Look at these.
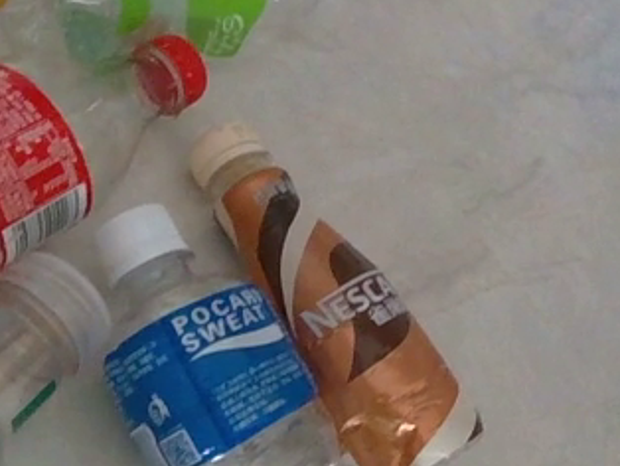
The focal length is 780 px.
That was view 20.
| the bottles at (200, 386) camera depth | 24.1 centimetres. |
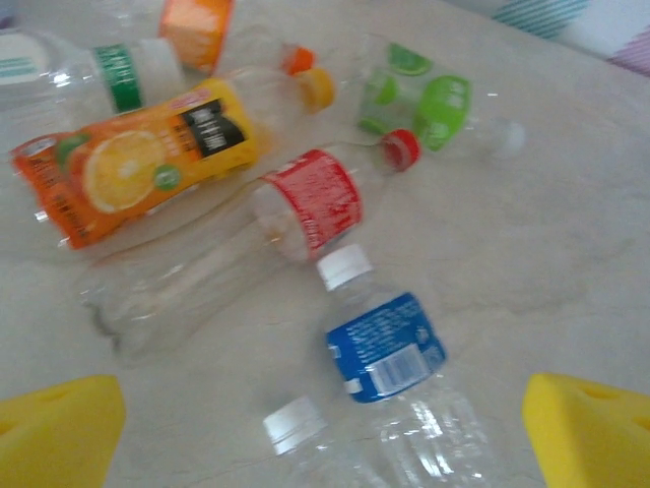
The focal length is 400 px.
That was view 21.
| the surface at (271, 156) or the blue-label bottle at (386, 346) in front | The blue-label bottle at (386, 346). |
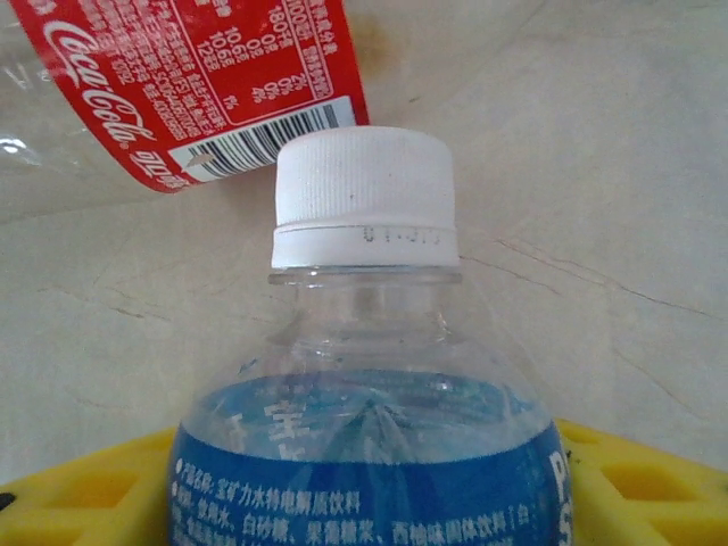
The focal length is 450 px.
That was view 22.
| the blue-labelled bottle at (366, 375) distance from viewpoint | 6.2 centimetres. |
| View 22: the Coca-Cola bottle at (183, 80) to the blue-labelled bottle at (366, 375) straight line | 5.3 centimetres. |
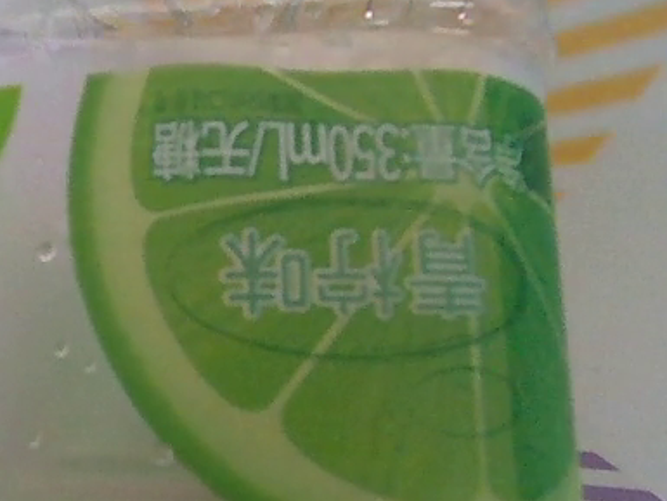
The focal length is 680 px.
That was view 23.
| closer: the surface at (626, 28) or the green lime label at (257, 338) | The green lime label at (257, 338). |
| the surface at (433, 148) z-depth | 5.6 centimetres. |
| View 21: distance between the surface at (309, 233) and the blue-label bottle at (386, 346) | 7.7 centimetres. |
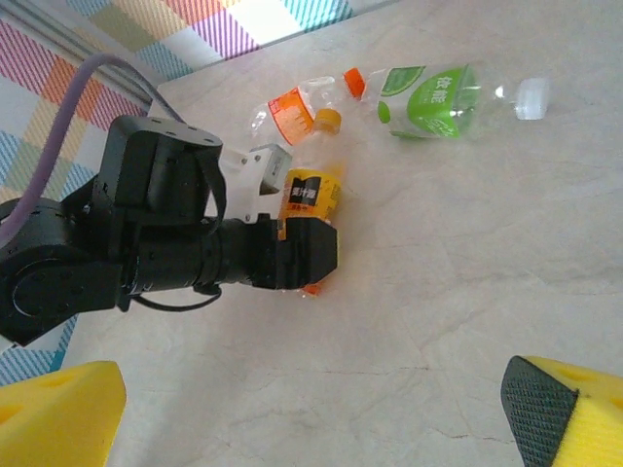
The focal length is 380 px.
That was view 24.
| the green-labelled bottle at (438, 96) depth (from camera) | 33.2 centimetres. |
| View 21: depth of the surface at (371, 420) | 26.4 centimetres. |
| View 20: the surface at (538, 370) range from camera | 40.6 centimetres. |
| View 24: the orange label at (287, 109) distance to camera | 44.5 centimetres. |
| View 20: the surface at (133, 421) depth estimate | 25.2 centimetres. |
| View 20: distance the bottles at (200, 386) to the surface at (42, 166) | 8.5 centimetres. |
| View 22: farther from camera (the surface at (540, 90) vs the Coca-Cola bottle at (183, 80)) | The surface at (540, 90). |
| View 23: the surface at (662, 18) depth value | 11.0 centimetres. |
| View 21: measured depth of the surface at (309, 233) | 23.5 centimetres. |
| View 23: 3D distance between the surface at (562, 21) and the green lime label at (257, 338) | 8.9 centimetres. |
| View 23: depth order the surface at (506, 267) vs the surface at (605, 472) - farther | The surface at (605, 472). |
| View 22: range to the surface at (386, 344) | 6.6 centimetres. |
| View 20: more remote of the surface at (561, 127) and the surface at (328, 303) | The surface at (561, 127). |
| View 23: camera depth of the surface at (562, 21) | 11.7 centimetres. |
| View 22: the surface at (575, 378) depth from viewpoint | 11.3 centimetres. |
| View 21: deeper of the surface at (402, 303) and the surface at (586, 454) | The surface at (402, 303). |
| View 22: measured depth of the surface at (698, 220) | 11.2 centimetres. |
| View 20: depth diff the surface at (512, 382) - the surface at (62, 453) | 12.4 centimetres. |
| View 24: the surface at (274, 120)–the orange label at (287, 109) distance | 2.1 centimetres. |
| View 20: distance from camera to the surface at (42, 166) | 24.8 centimetres. |
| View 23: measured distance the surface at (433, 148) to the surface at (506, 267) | 1.1 centimetres. |
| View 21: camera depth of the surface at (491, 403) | 29.4 centimetres. |
